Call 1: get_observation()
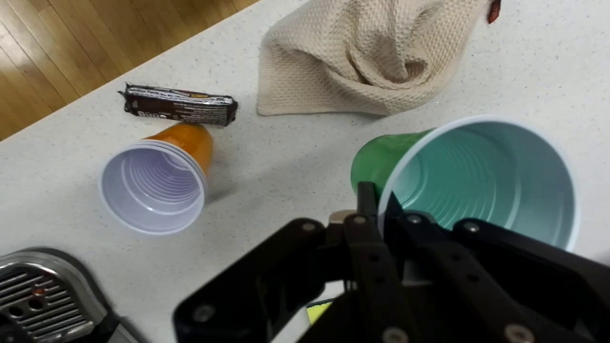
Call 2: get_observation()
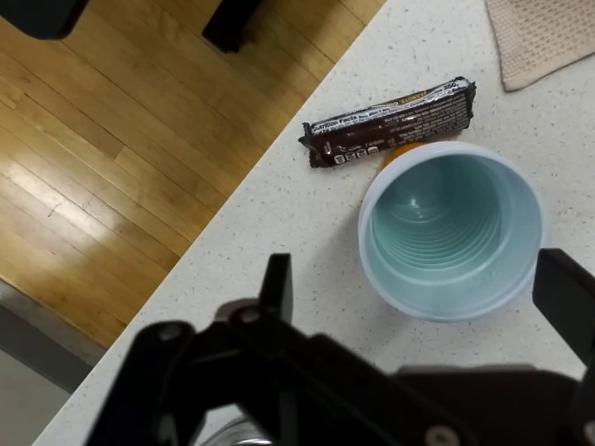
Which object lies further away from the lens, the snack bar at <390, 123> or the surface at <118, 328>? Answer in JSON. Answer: {"value": "surface at <118, 328>"}
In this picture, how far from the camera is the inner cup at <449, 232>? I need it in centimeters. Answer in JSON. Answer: {"value_cm": 31.8}
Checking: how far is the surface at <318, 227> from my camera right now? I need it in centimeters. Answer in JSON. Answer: {"value_cm": 37.0}
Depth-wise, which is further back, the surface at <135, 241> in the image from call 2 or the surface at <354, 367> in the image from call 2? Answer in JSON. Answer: {"value": "surface at <135, 241> in the image from call 2"}
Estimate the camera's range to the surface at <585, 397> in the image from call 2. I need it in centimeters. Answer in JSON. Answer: {"value_cm": 7.4}
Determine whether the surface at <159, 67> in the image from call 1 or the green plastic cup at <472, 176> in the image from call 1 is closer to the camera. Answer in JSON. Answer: {"value": "green plastic cup at <472, 176> in the image from call 1"}
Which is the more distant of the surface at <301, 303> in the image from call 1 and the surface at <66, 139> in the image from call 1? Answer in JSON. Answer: {"value": "surface at <66, 139> in the image from call 1"}
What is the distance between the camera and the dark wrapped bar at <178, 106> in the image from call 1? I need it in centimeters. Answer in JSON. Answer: {"value_cm": 39.9}
